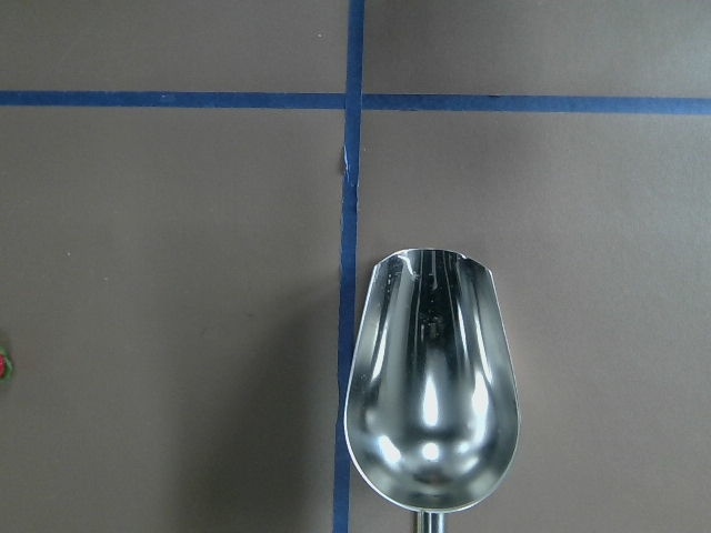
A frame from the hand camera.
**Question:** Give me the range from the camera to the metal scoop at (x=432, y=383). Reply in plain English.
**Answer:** Seen from the camera, the metal scoop at (x=432, y=383) lies at a depth of 30.2 cm.

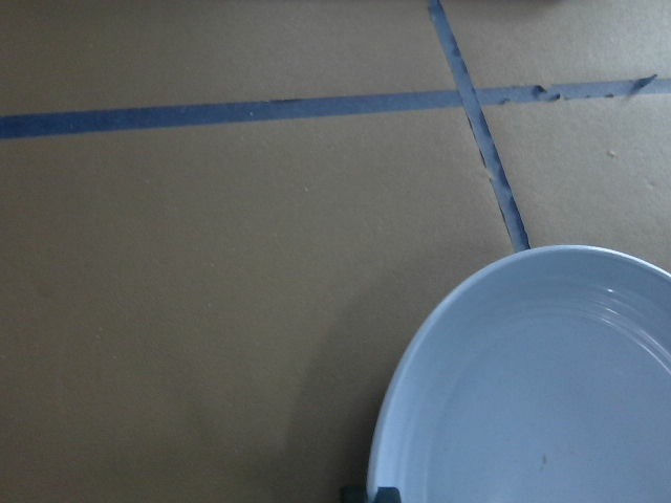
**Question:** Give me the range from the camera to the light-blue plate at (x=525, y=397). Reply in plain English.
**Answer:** Seen from the camera, the light-blue plate at (x=525, y=397) lies at a depth of 21.0 cm.

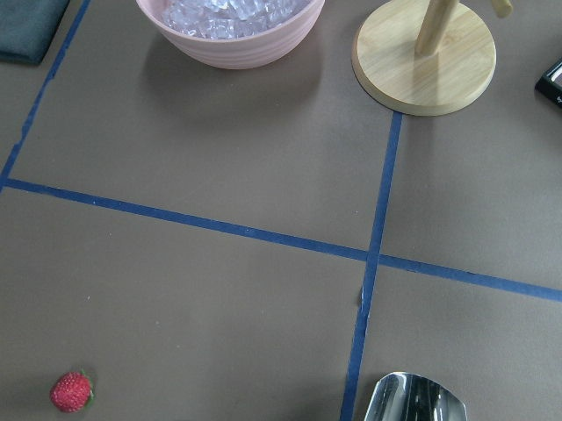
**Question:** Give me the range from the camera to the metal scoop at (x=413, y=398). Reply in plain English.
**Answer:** Seen from the camera, the metal scoop at (x=413, y=398) lies at a depth of 33.5 cm.

